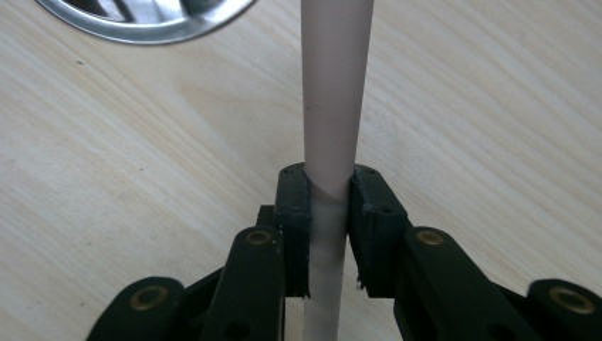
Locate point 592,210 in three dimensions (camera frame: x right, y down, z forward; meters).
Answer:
(0.161, 0.023, 0.169)

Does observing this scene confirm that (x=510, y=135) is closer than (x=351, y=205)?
No

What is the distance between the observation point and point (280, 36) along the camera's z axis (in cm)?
16.1

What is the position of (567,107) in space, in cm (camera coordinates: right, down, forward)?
(14.9, -3.5, 17.2)

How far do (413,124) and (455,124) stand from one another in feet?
0.076

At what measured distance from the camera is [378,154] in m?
0.162

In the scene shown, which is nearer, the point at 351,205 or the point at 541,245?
the point at 351,205

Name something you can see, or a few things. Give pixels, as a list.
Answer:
- pale wooden handle [334, 107]

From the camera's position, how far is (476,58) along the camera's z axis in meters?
0.169

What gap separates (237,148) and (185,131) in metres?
0.028

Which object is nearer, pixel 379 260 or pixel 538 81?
pixel 379 260

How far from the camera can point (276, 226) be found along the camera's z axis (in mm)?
76

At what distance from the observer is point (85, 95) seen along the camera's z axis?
0.152m

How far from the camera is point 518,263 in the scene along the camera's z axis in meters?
0.164

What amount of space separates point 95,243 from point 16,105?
0.078 m

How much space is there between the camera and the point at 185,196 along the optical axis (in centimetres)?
15.3

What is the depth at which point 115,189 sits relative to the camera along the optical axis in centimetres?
15.0
